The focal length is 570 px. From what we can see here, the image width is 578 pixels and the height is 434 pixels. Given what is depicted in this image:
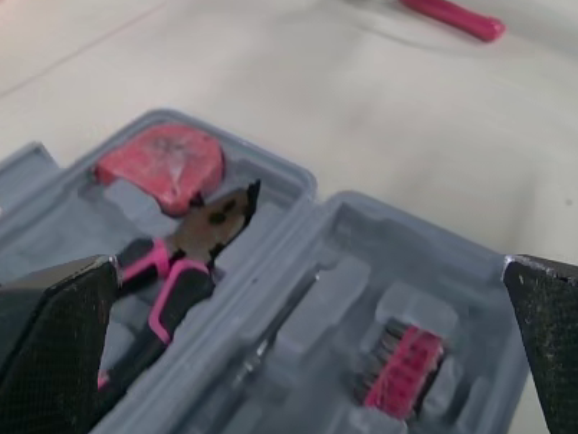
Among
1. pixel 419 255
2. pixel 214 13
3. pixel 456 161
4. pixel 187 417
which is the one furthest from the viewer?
pixel 214 13

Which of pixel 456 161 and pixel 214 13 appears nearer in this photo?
pixel 456 161

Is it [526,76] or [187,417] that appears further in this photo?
[526,76]

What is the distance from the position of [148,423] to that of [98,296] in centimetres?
13.7

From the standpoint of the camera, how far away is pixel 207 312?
249 millimetres

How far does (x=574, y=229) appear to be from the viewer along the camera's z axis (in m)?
0.338

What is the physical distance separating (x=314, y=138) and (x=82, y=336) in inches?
11.73

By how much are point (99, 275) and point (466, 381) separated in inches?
7.82

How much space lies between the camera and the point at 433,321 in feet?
0.849

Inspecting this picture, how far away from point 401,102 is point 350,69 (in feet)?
0.169

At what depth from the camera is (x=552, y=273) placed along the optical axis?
0.301 feet

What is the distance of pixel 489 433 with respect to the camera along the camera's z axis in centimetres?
22.5

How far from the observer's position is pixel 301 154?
356 mm

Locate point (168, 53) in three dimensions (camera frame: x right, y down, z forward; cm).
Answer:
(-9.1, -12.4, 42.6)

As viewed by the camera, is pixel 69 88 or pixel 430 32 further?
pixel 430 32

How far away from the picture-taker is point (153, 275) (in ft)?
0.870

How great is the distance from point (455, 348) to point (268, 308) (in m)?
0.086

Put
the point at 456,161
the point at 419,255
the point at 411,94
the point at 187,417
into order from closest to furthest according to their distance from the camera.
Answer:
the point at 187,417 < the point at 419,255 < the point at 456,161 < the point at 411,94

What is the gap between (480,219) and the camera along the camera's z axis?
0.334m

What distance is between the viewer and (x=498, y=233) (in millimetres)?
327

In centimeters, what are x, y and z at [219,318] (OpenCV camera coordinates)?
(-3.0, 4.4, 24.6)

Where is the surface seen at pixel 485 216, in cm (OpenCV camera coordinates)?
(11.5, -0.1, 33.6)

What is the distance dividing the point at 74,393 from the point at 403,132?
33.4 centimetres
